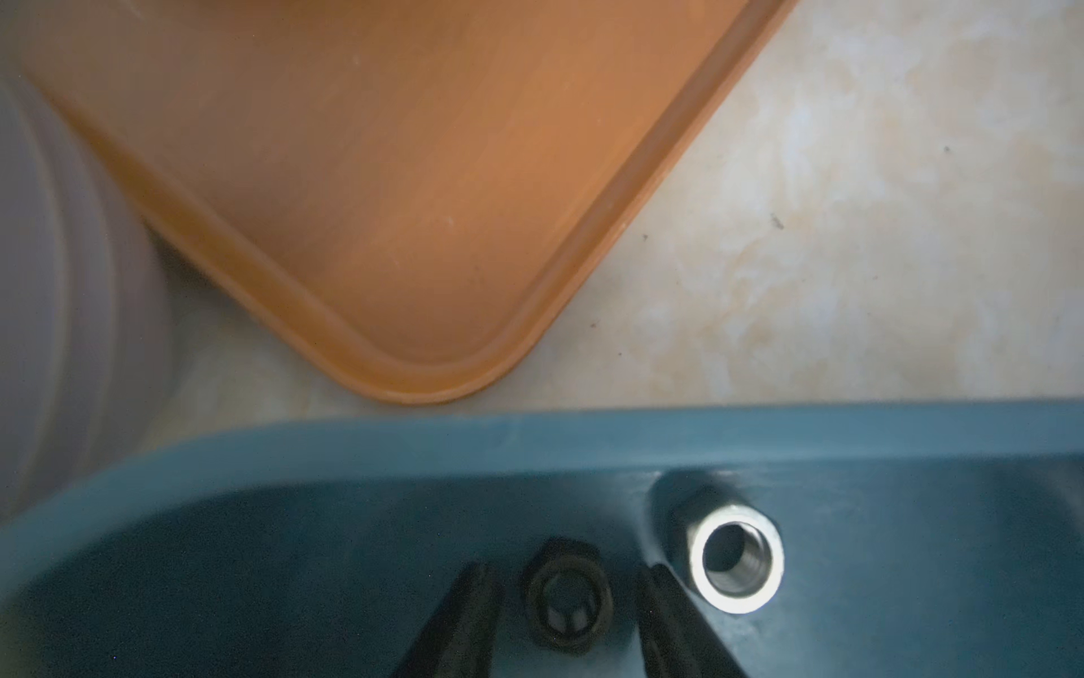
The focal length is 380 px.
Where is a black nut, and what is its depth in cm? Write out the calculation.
Location: (566, 591)
Edge pixels: (524, 605), (609, 586)
Apparent size = √((609 - 524)² + (605 - 586)²) = 87 px
Real size ≈ 2.0 cm
Depth = focal length × real size / apparent size = 380 × 2.0 / 87 = 8.7 cm
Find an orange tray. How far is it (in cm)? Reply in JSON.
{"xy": [397, 163], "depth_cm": 9.8}
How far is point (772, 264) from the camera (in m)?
0.105
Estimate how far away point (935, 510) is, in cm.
9.9
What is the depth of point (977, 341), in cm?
10.7
